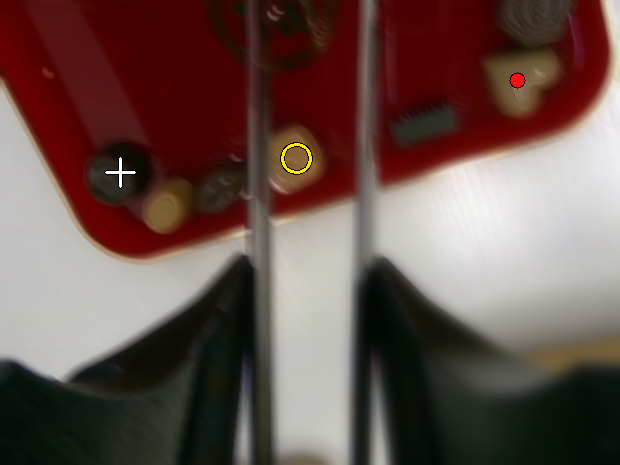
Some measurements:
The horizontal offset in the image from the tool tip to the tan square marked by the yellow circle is 7 millimeters to the left.
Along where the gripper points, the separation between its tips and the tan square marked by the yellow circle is 81 millimeters.
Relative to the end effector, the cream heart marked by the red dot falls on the right.
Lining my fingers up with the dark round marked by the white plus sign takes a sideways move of 87 millimeters to the left.
